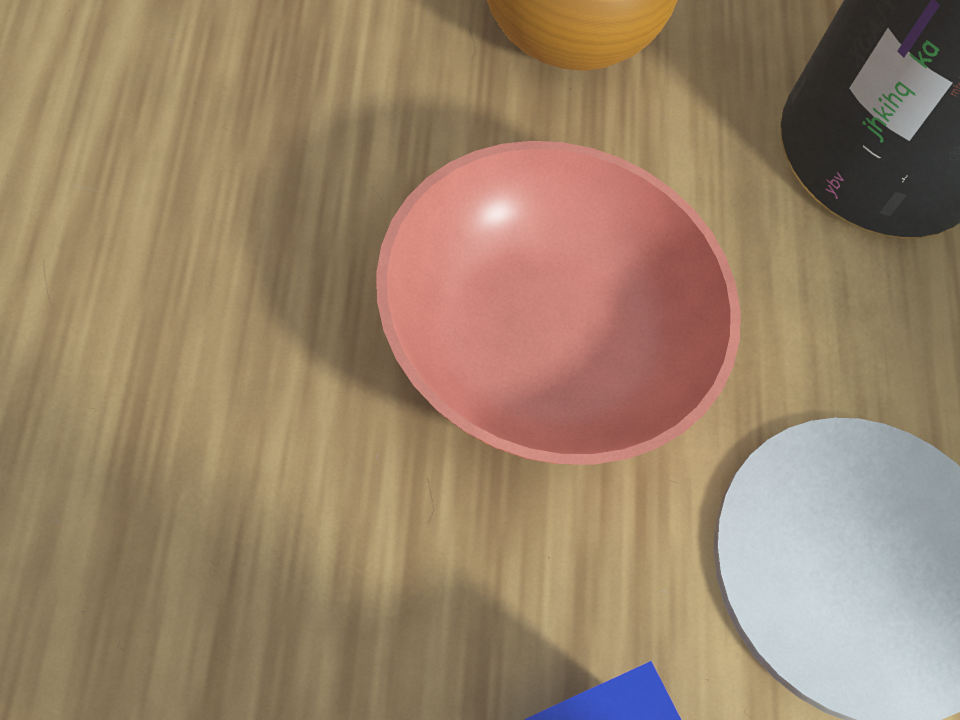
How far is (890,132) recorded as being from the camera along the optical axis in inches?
15.31

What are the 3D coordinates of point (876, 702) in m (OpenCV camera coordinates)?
(0.109, 0.094, 0.353)

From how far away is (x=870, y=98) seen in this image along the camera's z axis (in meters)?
0.387

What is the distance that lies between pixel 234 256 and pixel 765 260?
0.560 feet

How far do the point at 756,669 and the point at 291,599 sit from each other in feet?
0.426

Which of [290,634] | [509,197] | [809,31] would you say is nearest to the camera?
[290,634]

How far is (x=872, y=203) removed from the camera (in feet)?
1.362

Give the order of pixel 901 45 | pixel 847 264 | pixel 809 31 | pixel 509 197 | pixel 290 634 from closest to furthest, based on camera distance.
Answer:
pixel 290 634 → pixel 901 45 → pixel 509 197 → pixel 847 264 → pixel 809 31

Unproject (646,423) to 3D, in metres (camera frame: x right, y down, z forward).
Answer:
(0.048, 0.018, 0.369)

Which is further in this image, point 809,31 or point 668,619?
point 809,31

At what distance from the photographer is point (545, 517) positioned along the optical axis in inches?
14.46

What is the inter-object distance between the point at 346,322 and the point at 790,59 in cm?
19.6

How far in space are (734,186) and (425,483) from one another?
153mm

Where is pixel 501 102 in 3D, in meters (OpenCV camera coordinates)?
(0.007, -0.087, 0.433)

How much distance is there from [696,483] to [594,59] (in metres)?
0.142

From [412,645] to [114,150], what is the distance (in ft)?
0.592

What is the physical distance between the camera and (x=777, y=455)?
0.383 meters

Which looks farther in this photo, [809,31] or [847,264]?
[809,31]

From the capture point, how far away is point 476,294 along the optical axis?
393 mm

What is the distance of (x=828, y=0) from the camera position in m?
0.479

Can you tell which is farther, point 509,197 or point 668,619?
point 509,197

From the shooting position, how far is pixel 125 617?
1.103 feet

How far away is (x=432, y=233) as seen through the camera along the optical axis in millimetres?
386
